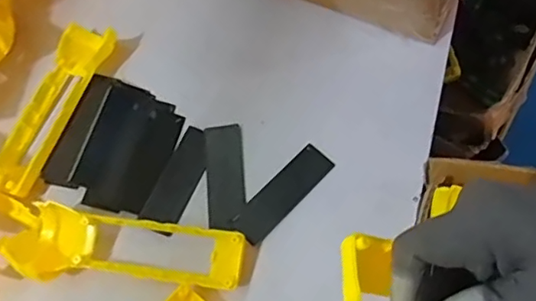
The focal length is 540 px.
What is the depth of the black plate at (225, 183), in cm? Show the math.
Edge pixels: (223, 126), (227, 230)
True size: about 8.6 cm
Size in pixels = sqrt((227 - 223)^2 + (230 - 126)^2) = 104 px
Depth = focal length * true size / size in pixels = 540 * 8.6 / 104 = 44.7 cm
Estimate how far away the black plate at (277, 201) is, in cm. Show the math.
Edge pixels: (321, 153), (242, 234)
True size: about 9.2 cm
Size in pixels = sqrt((321 - 242)^2 + (234 - 153)^2) = 113 px
Depth = focal length * true size / size in pixels = 540 * 9.2 / 113 = 44.0 cm
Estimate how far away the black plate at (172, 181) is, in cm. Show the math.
Edge pixels: (202, 130), (153, 221)
True size: about 8.6 cm
Size in pixels = sqrt((202 - 153)^2 + (221 - 130)^2) = 103 px
Depth = focal length * true size / size in pixels = 540 * 8.6 / 103 = 45.1 cm
